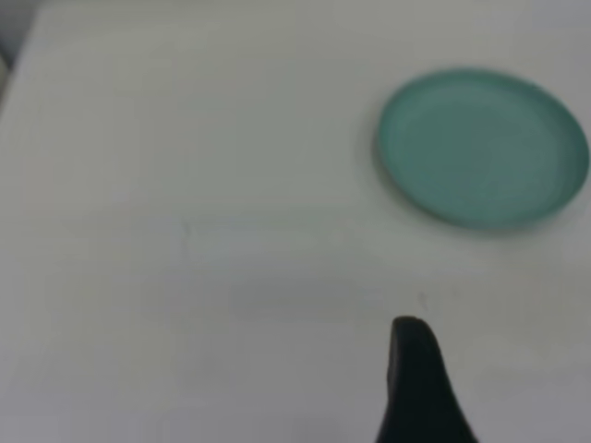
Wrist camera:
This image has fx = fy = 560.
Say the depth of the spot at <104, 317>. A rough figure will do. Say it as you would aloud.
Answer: forty-six centimetres
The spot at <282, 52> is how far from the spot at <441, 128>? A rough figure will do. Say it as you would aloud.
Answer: nineteen centimetres
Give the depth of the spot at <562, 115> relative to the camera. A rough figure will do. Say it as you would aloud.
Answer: fifty-six centimetres
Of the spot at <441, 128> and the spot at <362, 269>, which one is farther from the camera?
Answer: the spot at <441, 128>
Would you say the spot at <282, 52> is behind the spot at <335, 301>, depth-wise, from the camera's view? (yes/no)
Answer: yes
